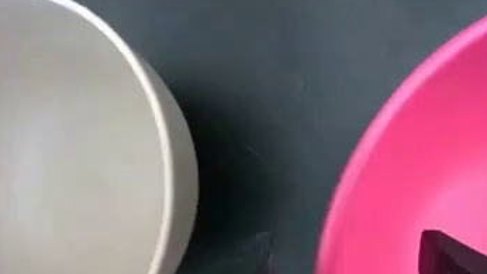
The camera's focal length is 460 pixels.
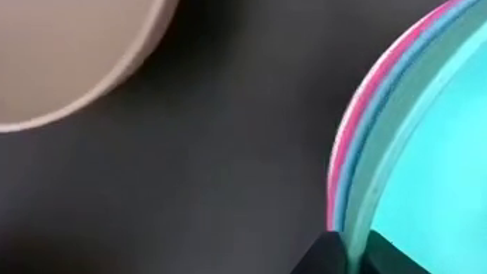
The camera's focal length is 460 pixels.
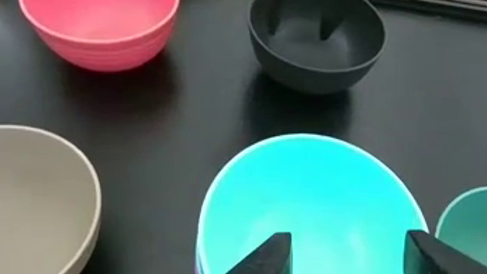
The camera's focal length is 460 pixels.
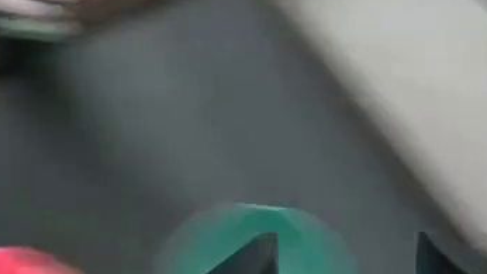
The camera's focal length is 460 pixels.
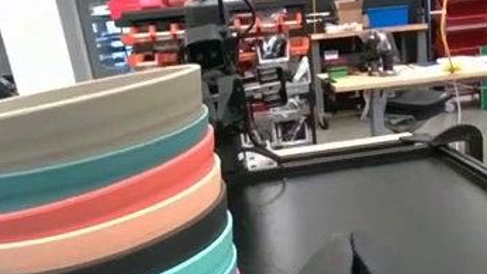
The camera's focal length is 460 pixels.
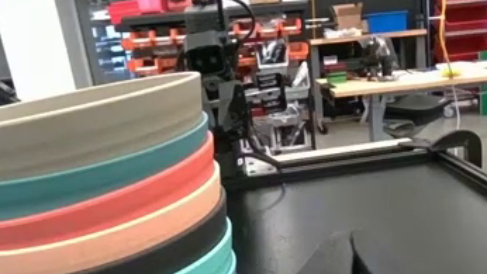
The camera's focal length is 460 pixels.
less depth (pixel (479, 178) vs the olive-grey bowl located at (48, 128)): olive-grey bowl located at (48, 128)
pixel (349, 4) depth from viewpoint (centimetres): 476.3
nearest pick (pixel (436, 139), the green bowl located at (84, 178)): green bowl located at (84, 178)
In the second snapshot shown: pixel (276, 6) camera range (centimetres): 22.3
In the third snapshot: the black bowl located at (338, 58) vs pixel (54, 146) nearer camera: pixel (54, 146)
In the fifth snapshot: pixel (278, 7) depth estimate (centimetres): 223.4
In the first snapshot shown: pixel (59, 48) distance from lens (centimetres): 20.7
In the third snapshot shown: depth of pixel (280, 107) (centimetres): 50.3
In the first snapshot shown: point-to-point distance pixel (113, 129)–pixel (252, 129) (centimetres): 6.5
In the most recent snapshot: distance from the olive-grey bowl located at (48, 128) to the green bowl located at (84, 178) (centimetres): 2.5
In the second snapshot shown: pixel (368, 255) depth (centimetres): 8.6
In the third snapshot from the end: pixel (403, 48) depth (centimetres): 166.0
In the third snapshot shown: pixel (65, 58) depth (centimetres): 48.4
